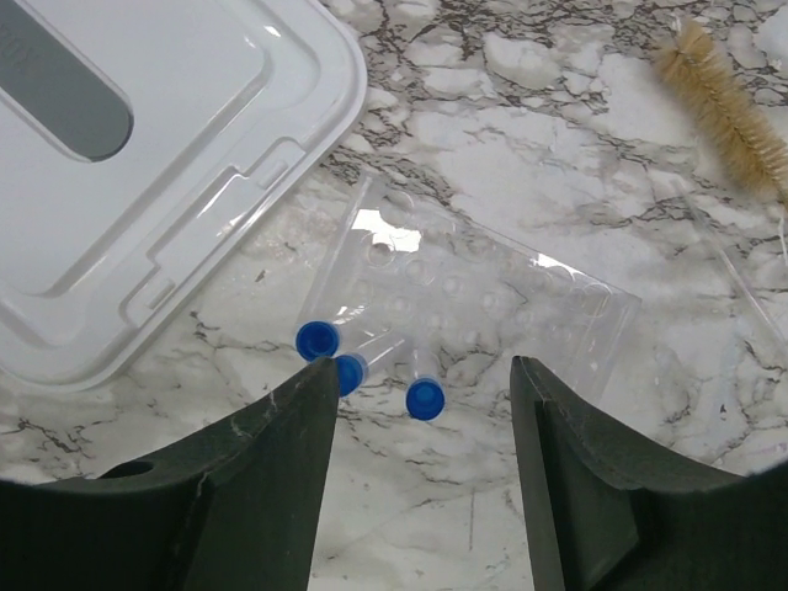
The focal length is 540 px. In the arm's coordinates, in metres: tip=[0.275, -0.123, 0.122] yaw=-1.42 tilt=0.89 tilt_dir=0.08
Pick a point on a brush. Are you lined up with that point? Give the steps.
Brush: at (692, 68)
Spot straight below the gripper: (413, 344)
Error right in the image ≈ 0.129 m
Error up in the image ≈ 0.130 m
Image right, in the arm's axes = (cos(yaw), sin(yaw)) = (cos(-1.42), sin(-1.42)) = (0.150, -0.989)
Image up, in the arm's axes = (-sin(yaw), cos(yaw)) = (0.989, 0.150)
Move = error right * image right + error up * image up = 0.129 * (0.150, -0.989) + 0.130 * (0.989, 0.150) = (0.148, -0.108) m
Goal = tip + move = (0.275, -0.123) + (0.148, -0.108) = (0.423, -0.231) m
Distance to move = sqrt(0.148^2 + (-0.108)^2) = 0.183 m
Lined up (within 0.02 m)? 0.183 >= 0.02, so no
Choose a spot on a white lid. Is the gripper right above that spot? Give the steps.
White lid: at (80, 237)
Spot straight below the gripper: (413, 344)
Error right in the image ≈ -0.147 m
Error up in the image ≈ 0.048 m
Image right, in the arm's axes = (cos(yaw), sin(yaw)) = (cos(-1.42), sin(-1.42)) = (0.150, -0.989)
Image up, in the arm's axes = (-sin(yaw), cos(yaw)) = (0.989, 0.150)
Move = error right * image right + error up * image up = -0.147 * (0.150, -0.989) + 0.048 * (0.989, 0.150) = (0.025, 0.153) m
Goal = tip + move = (0.275, -0.123) + (0.025, 0.153) = (0.300, 0.030) m
Distance to move = sqrt(0.025^2 + 0.153^2) = 0.155 m
Lined up (within 0.02 m)? 0.155 >= 0.02, so no
